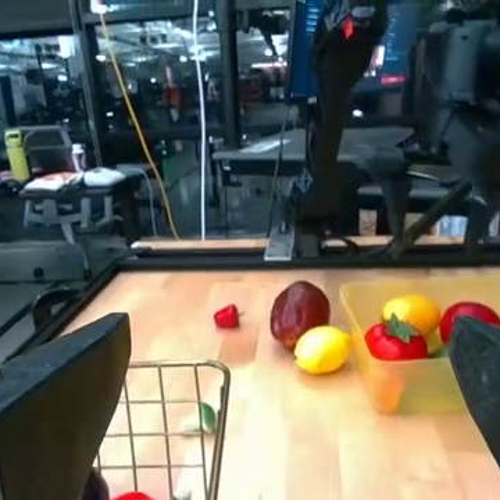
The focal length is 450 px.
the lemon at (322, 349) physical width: 62 millimeters
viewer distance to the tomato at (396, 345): 464 millimeters
